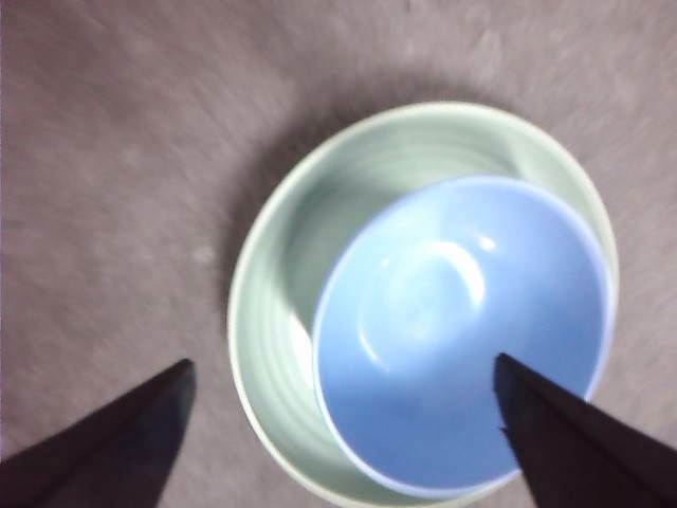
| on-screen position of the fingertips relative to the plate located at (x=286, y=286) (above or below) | below |
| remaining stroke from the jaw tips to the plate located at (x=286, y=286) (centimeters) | 11.1 |
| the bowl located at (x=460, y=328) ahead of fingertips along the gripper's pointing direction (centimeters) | 12.1 |
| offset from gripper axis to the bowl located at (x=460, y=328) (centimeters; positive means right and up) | 6.0, -5.6 |
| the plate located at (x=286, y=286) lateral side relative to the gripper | left |
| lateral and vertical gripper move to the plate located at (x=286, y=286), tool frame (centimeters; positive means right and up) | -3.1, -2.7 |
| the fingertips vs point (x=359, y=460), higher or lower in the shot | higher |
